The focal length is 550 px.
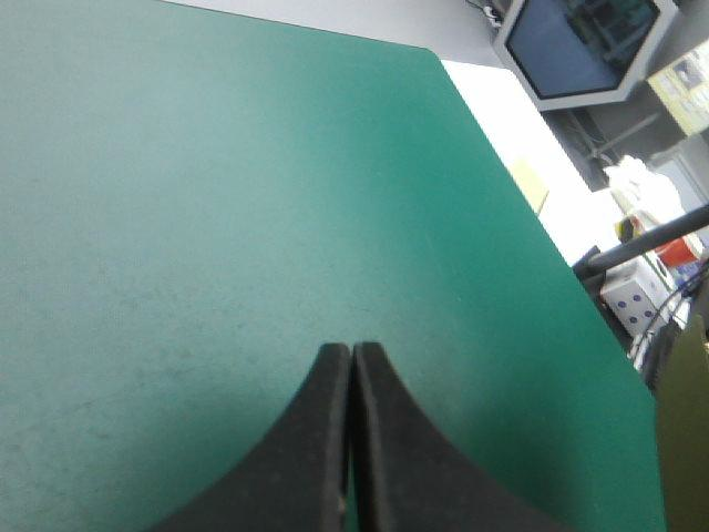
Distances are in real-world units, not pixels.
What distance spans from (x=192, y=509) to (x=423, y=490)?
0.027 m

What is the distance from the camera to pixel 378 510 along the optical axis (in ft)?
0.209

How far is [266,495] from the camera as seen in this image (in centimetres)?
6.5

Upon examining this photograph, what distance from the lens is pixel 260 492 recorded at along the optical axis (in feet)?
0.214

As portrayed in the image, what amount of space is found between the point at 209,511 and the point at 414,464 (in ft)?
0.088

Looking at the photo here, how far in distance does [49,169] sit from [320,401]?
295 millimetres

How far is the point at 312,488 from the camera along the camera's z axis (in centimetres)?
6.6

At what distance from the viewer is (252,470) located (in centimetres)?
7.1

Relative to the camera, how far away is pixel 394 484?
0.222ft

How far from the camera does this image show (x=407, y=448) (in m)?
0.077

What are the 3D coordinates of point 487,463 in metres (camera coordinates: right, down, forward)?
(0.112, 0.183, 0.447)

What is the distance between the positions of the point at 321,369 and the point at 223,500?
0.040 metres

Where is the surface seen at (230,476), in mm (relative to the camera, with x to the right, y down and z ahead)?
(-15, 30, 70)

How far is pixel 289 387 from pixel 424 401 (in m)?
0.130

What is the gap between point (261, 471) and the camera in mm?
71

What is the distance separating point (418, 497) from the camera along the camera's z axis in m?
0.065

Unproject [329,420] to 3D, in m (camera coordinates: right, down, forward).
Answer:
(-0.003, 0.028, 0.084)
